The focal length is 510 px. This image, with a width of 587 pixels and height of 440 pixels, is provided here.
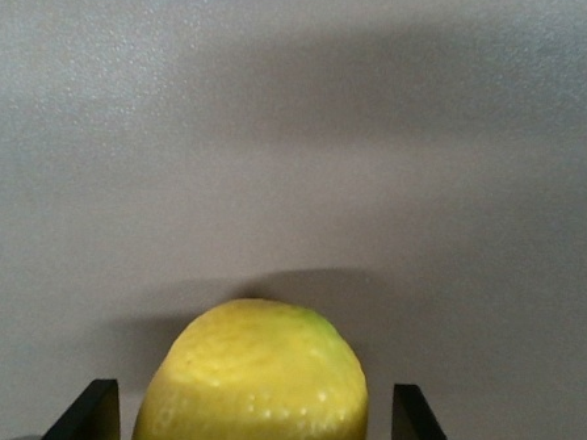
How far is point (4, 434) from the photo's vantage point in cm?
18.0

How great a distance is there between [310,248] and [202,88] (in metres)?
0.06

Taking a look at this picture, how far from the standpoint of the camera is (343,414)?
12.4cm

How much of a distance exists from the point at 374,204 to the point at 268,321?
0.05 m

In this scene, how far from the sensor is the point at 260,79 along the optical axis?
14.8cm

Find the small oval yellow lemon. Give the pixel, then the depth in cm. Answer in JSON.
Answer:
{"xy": [248, 423], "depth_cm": 11.6}

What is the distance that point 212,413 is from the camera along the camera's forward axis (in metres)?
0.12

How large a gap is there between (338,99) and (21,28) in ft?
0.31

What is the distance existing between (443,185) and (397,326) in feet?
0.16

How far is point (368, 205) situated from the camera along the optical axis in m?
0.16

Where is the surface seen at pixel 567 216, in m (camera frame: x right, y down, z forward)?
(0.085, -0.001, 0.158)

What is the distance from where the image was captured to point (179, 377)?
12.5 centimetres

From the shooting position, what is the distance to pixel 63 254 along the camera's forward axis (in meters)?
0.16

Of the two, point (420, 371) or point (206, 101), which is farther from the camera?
point (420, 371)

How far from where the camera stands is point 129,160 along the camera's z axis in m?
0.15

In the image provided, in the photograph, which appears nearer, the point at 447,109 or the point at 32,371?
the point at 447,109

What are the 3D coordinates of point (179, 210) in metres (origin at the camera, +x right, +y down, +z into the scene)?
(-0.036, -0.003, 0.158)
